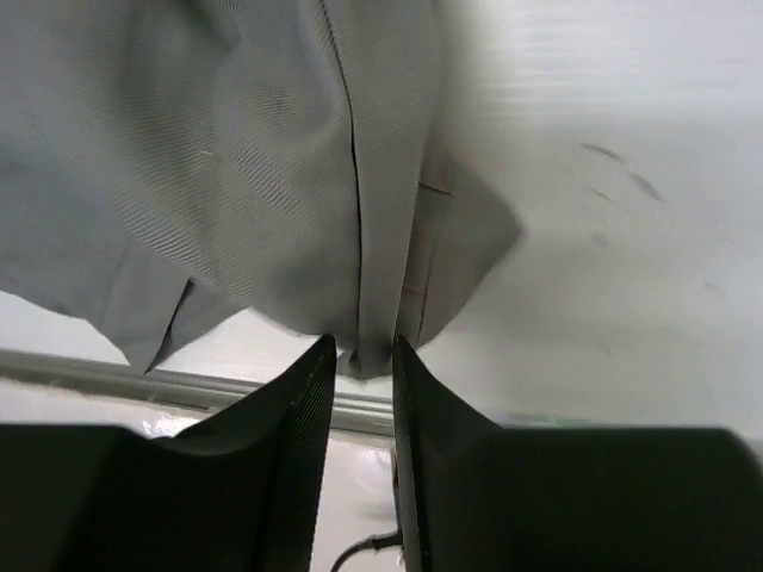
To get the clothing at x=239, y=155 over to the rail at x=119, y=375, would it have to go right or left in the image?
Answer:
left
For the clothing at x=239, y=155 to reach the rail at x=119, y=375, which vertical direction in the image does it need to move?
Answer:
down
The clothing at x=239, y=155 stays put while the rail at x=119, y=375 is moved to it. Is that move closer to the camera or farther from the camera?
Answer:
closer
